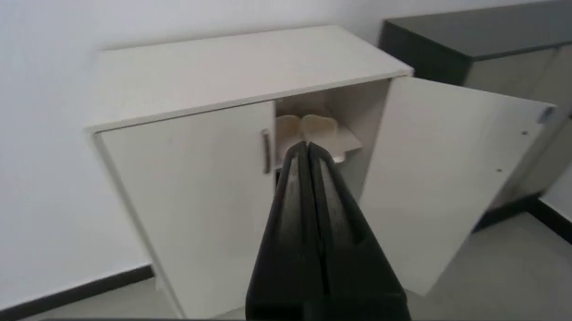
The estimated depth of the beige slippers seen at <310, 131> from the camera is 61 cm.
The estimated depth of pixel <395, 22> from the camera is 65 cm.
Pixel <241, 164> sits 43 cm from the camera.
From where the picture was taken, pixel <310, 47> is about 50 cm away.
